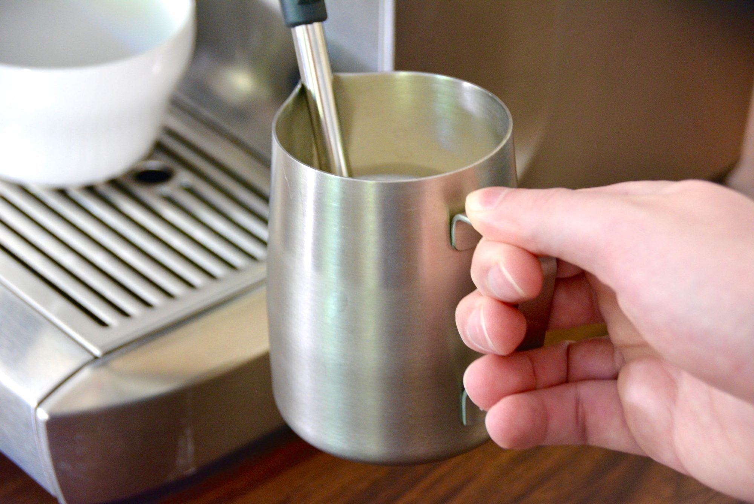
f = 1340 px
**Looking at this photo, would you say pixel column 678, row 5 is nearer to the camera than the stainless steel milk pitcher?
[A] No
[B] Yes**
A

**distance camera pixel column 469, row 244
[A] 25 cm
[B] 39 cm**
B

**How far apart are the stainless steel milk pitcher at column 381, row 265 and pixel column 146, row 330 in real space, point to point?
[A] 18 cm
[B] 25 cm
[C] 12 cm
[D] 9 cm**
C

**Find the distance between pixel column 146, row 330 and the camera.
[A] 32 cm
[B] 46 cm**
B

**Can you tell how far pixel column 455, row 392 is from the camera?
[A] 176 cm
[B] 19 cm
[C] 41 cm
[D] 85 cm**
C

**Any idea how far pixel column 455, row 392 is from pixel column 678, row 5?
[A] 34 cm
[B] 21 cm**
B

